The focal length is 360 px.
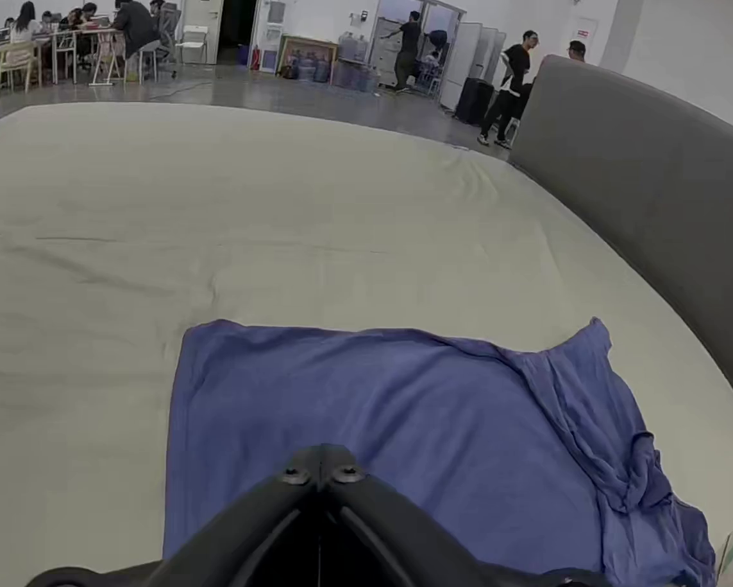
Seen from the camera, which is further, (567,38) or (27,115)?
(567,38)

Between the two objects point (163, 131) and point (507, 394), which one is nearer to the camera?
point (507, 394)

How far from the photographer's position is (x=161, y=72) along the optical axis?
3.937 m

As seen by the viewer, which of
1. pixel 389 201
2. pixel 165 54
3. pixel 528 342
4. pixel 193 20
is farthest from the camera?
pixel 193 20

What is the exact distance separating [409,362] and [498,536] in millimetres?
202

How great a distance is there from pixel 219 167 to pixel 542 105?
123.7 centimetres

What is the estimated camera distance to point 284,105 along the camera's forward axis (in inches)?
148.98

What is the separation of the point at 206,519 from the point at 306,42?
6.768 metres

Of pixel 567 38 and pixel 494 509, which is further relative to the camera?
pixel 567 38

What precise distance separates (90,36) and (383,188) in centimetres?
543.5

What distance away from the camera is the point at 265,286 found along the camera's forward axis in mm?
440

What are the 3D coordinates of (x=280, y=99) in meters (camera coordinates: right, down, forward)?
(-0.998, -2.399, 3.997)

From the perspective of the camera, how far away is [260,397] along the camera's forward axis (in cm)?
31.3

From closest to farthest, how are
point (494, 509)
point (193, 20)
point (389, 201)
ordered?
point (494, 509) < point (389, 201) < point (193, 20)

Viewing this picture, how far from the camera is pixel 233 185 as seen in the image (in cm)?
63.3

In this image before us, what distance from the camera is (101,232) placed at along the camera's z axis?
0.428 m

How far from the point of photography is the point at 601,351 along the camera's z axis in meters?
0.485

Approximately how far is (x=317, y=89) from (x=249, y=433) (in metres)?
5.815

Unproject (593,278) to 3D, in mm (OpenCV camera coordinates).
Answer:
(530, -32, 753)

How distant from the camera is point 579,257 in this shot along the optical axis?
0.822 m

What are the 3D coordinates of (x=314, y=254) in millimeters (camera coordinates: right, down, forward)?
(-75, -56, 522)

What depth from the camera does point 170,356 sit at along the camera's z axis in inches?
12.52

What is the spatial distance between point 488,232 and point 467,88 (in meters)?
5.990
